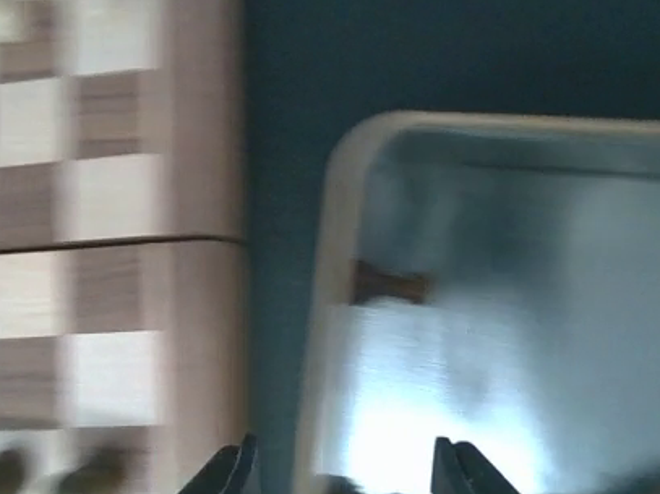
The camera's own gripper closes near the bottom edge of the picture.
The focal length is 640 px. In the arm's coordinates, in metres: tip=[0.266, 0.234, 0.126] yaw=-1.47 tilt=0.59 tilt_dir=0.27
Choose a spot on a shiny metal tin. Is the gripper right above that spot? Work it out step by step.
Shiny metal tin: pixel (597, 289)
Where the gripper would land: (385, 402)
Offset right in the picture ~ 0.070 m
Offset up in the picture ~ 0.036 m
Picture right, in the arm's axes = (cos(yaw), sin(yaw)) = (cos(-1.47), sin(-1.47)) = (0.101, -0.995)
Picture up, in the arm's axes = (-sin(yaw), cos(yaw)) = (0.995, 0.101)
Move = offset right * picture right + offset up * picture up = 0.070 * (0.101, -0.995) + 0.036 * (0.995, 0.101) = (0.043, -0.066) m
New position = tip + move = (0.266, 0.234) + (0.043, -0.066) = (0.309, 0.168) m
Length of the move = sqrt(0.043**2 + (-0.066)**2) = 0.079 m
Lined up (within 0.02 m)? 0.079 >= 0.02, so no
